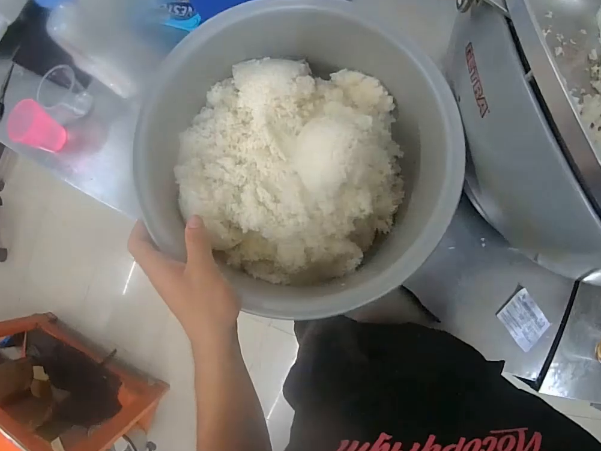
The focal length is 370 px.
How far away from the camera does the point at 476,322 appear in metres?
0.57

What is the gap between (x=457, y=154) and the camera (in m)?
0.36

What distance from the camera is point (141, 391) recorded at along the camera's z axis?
128.2 centimetres

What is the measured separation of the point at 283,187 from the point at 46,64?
29.42 inches

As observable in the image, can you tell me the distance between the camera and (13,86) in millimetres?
645

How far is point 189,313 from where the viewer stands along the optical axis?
0.32 meters

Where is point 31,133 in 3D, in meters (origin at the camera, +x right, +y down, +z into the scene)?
(-0.482, -0.156, 0.518)

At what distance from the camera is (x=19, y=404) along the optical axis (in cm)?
110.0

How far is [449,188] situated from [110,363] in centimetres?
147.3

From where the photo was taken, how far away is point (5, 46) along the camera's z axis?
0.63m

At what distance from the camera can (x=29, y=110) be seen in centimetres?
50.0

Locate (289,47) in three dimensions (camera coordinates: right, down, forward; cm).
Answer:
(-1.4, -24.3, 46.4)

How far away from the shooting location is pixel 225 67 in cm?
45.8

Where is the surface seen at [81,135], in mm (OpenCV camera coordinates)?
(-436, -172, 625)
